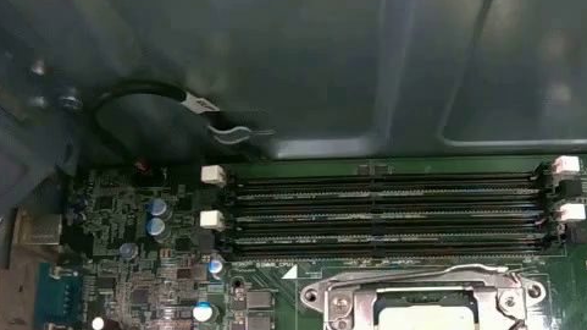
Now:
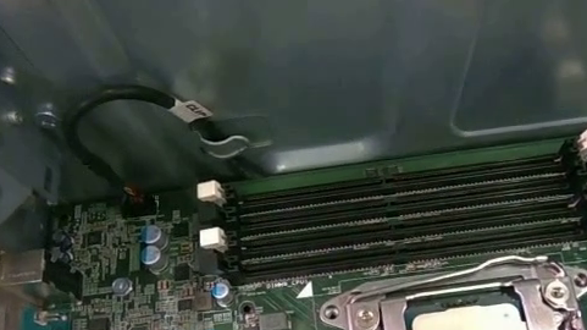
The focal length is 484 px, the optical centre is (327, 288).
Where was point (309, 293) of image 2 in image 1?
[293, 276]
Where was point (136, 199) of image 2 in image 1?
[146, 173]
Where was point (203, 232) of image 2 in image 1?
[203, 214]
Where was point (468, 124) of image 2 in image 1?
[455, 134]
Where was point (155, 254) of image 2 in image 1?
[160, 226]
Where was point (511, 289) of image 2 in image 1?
[471, 293]
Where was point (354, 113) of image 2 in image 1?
[350, 117]
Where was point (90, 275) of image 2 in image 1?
[101, 237]
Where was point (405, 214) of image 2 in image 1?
[388, 213]
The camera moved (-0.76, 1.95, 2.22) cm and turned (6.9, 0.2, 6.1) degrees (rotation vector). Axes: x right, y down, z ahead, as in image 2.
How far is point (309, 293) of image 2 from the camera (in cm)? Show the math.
In image 1: (293, 276)
Lens distortion: small
Corrected for the turn = (293, 276) rotated by (-6.9, -0.2, -6.1) degrees = (293, 338)
Parallax in y = 338 - 293 = 45 px
Pixels from centre = 338 - 288 = 50 px
Depth = (focal length * move down - pixels from centre * move ahead) / parallax = (484 * 1.95 - 50 * 2.22) / 45 = (943.8 - 111) / 45 = 832.8 / 45 = 18.5 cm
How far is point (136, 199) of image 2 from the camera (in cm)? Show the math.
In image 1: (146, 173)
Lens distortion: small
Corrected for the turn = (146, 173) rotated by (-6.9, -0.2, -6.1) degrees = (140, 252)
Parallax in y = 252 - 199 = 53 px
Pixels from centre = 252 - 288 = -36 px
Depth = (focal length * move down - pixels from centre * move ahead) / parallax = (484 * 1.95 - (-36) * 2.22) / 53 = (943.8 - (-79.92)) / 53 = 1023.72 / 53 = 19.3 cm
